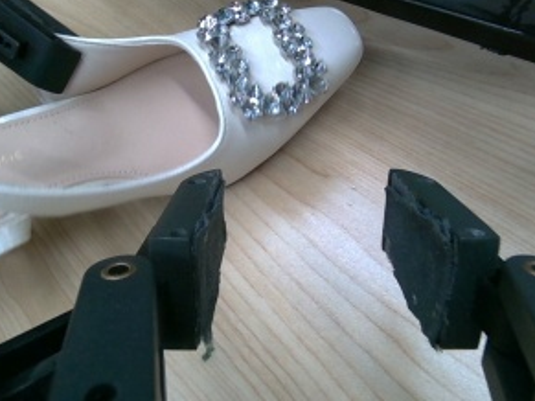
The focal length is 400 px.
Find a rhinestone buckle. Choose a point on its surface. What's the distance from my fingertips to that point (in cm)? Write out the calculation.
Where the fingertips would meet: at (304, 210), depth ≈ 11.2 cm
Rhinestone buckle: at (280, 102), depth ≈ 16.1 cm
Forward = object depth − fingertip depth = 16.1 − 11.2 = 4.9 cm
Right of the fingertips ≈ -0.6 cm
Down from the fingertips ≈ -4.0 cm
Total distance = √(forward² + right² + down²) = √(4.9² + (-0.6)² + (-4.0)²) = 6.4 cm
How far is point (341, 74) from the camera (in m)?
0.184
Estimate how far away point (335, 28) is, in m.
0.186
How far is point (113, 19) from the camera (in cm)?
29.4
